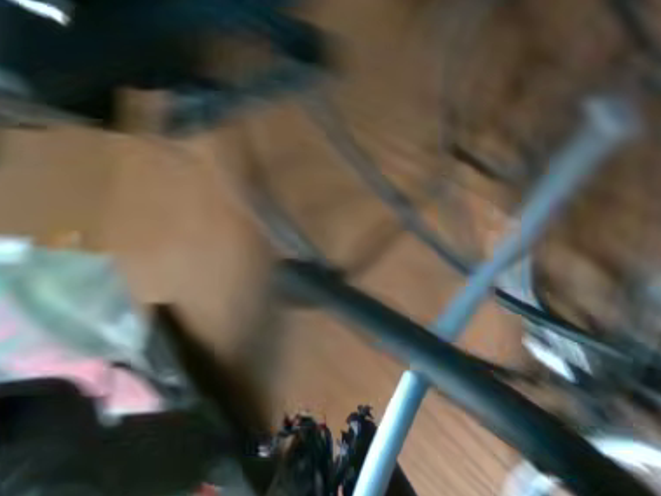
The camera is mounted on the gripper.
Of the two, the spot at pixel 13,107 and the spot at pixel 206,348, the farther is the spot at pixel 206,348.
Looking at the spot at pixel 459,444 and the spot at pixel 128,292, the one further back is the spot at pixel 128,292.
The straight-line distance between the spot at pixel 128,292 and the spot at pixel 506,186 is 59.2cm.
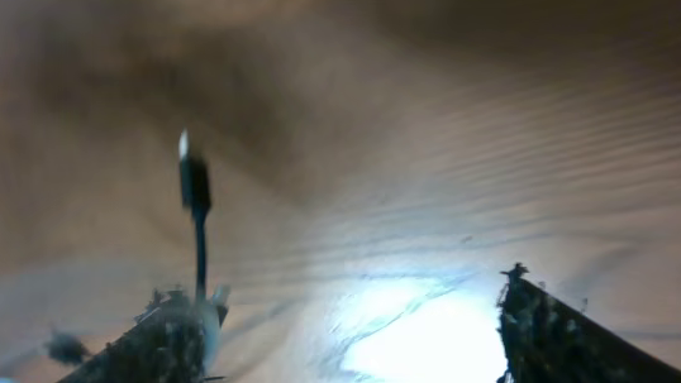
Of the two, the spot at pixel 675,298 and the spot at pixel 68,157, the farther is the spot at pixel 68,157.
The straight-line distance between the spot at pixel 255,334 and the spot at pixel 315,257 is 7.0cm.
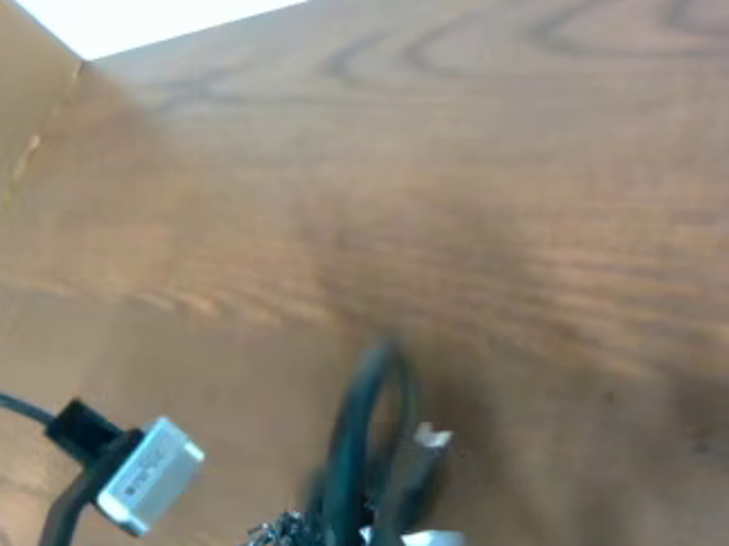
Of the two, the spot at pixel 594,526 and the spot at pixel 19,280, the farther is the spot at pixel 19,280.
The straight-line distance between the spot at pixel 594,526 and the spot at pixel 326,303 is 24.4cm.
